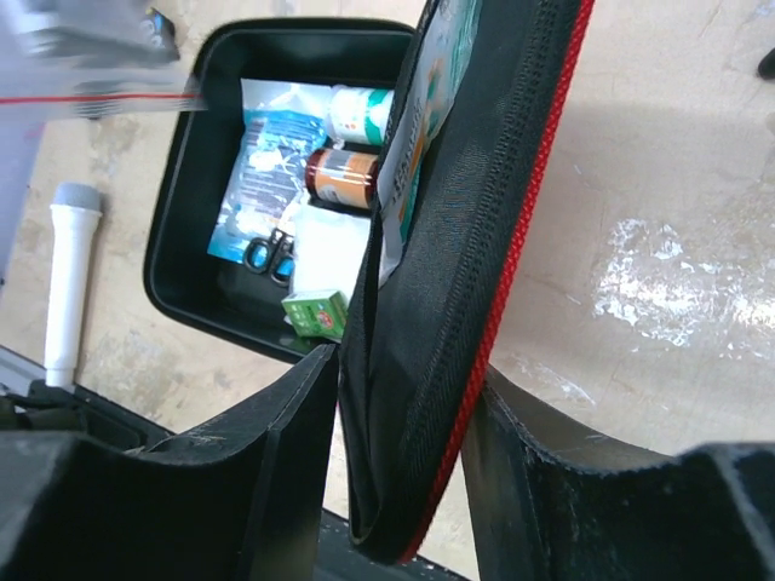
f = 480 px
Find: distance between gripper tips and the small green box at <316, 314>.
23.7 centimeters.
